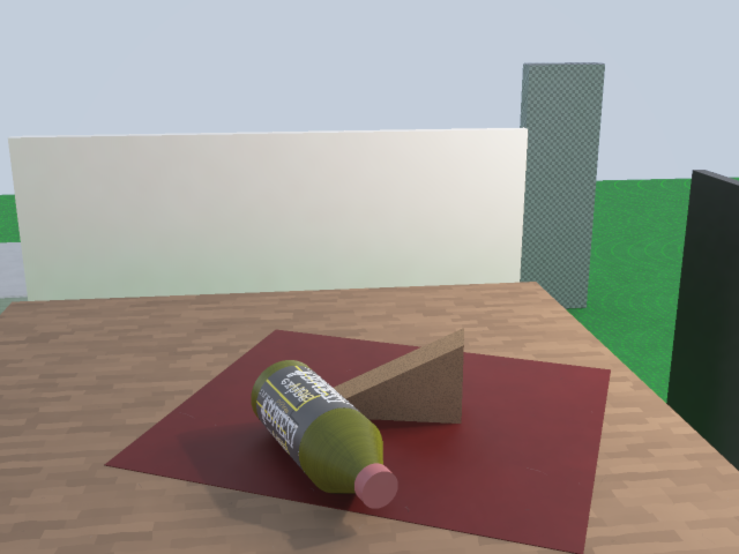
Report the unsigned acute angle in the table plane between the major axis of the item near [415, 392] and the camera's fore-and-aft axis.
about 84 degrees
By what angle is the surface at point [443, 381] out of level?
about 90 degrees
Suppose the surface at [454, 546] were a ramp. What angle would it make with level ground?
about 0 degrees
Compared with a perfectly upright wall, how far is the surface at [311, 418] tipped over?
about 54 degrees
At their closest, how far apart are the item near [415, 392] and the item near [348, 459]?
about 1.2 cm
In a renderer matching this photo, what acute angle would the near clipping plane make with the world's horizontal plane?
about 73 degrees
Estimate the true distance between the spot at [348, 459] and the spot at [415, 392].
about 16.8 cm
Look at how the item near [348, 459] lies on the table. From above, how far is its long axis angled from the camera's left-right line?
about 63 degrees
